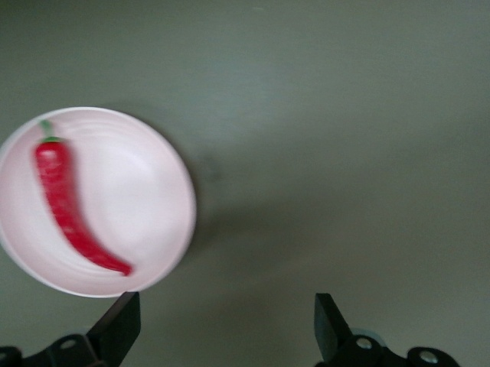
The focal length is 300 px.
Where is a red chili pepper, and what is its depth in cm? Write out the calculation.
Location: (53, 157)
Edges: (40, 143), (106, 268)
Span in pixels = sqrt((106 - 40)^2 + (268 - 143)^2) = 141 px
Actual span: about 14.2 cm
Distance from the camera = focal length * actual span / span in pixels = 300 * 14.2 / 141 = 30.2 cm
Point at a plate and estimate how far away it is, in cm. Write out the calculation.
Location: (135, 190)
Edges: (97, 297), (98, 108)
Span in pixels = sqrt((98 - 97)^2 + (297 - 108)^2) = 189 px
Actual span: about 19.8 cm
Distance from the camera = focal length * actual span / span in pixels = 300 * 19.8 / 189 = 31.4 cm
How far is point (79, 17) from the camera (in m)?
0.290
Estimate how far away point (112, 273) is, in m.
0.324
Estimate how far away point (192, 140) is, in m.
0.315
